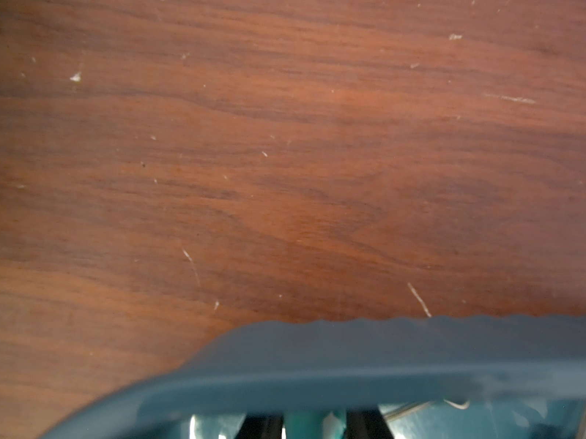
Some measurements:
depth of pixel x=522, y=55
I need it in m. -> 0.099 metres.
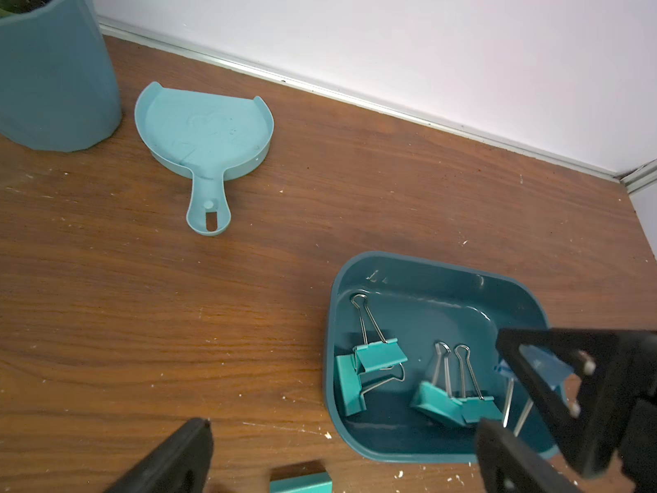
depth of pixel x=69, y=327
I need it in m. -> 0.239 metres.
